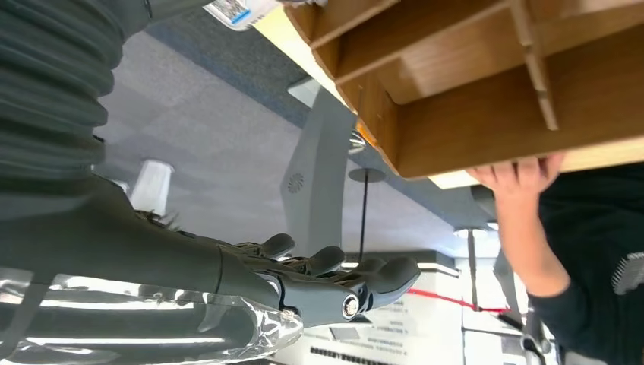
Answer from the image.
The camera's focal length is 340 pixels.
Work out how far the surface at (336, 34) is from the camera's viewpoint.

Depth: 18.6 cm.

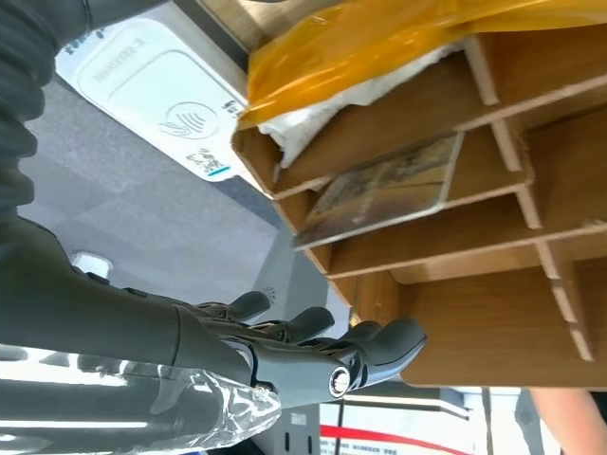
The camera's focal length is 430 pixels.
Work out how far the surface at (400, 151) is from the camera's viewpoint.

Depth: 15.5 cm.

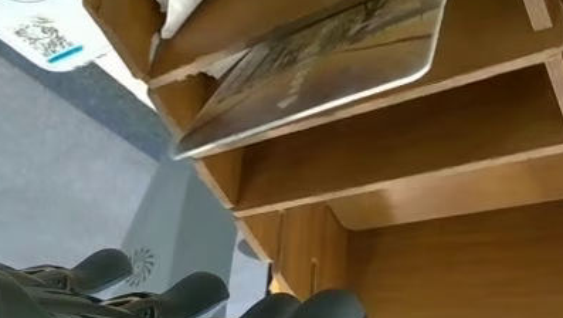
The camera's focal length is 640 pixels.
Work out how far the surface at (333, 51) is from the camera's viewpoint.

Depth: 13.0 cm.

